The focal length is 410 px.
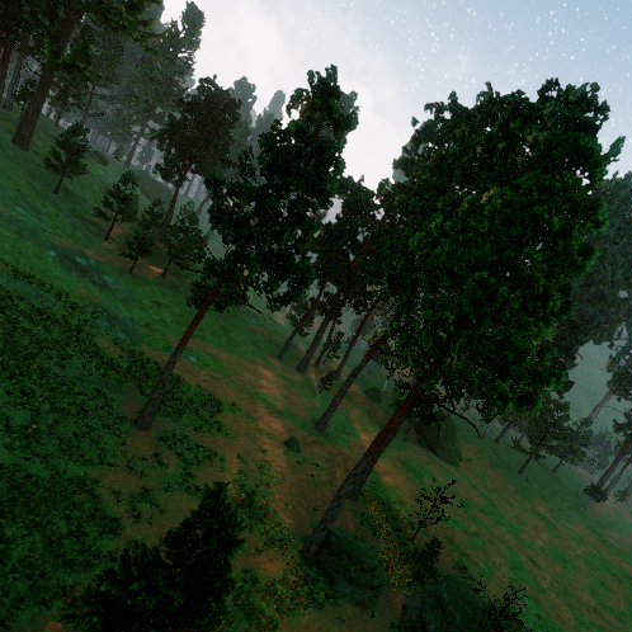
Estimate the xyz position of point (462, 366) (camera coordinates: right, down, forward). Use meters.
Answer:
(7.78, 2.68, 20.77)

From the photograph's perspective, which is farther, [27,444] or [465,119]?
[465,119]

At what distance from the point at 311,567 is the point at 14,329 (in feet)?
78.1

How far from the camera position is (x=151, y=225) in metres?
45.9

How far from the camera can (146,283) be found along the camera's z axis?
1866 inches

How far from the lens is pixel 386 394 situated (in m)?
67.0

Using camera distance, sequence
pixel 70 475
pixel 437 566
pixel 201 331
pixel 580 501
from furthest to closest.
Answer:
pixel 580 501, pixel 201 331, pixel 437 566, pixel 70 475

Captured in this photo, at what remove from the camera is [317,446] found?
39.8 meters

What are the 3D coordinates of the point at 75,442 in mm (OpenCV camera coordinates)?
(-13247, 7088, 23310)

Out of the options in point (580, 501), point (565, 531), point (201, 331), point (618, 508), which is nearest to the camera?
point (201, 331)

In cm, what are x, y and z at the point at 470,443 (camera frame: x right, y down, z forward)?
(2497, 2062, 6273)

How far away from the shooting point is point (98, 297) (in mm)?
37375

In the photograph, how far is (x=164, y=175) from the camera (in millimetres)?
57785

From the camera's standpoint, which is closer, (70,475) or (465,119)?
(70,475)

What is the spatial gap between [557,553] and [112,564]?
49082 millimetres

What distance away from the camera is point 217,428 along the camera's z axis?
32.9m

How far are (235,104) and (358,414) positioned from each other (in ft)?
162

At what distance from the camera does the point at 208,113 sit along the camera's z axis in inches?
2429

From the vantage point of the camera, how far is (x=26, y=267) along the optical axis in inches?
1330

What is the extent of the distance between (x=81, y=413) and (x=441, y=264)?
22.8 m

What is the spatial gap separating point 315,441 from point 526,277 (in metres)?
27.3

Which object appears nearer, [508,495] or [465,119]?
[465,119]

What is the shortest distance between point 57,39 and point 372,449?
62228 millimetres
